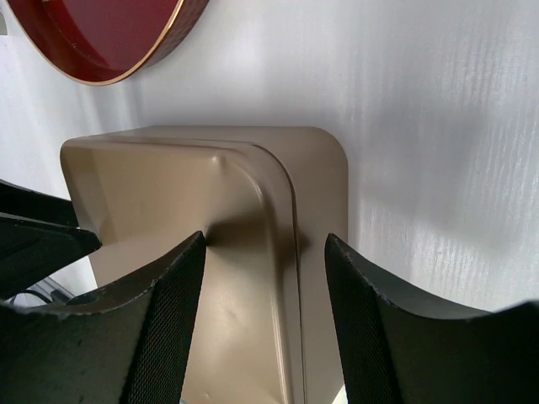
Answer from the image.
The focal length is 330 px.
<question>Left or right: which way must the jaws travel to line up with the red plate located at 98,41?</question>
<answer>left</answer>
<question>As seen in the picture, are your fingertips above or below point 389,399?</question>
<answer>above</answer>
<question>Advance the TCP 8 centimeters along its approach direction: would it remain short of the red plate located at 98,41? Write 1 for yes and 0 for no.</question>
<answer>1</answer>
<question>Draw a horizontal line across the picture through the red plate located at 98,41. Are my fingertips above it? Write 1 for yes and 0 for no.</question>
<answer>0</answer>
